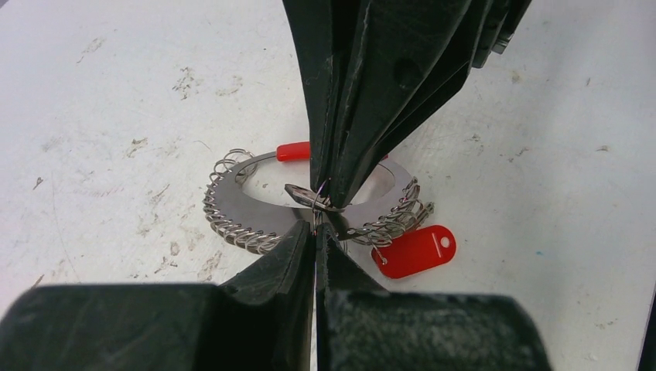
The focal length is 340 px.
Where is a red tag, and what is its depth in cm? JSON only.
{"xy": [422, 250], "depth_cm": 18.4}
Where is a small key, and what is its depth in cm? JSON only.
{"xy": [302, 195], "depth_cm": 15.9}
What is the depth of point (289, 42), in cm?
28.9
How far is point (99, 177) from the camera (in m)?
0.274
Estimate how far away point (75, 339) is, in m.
0.030
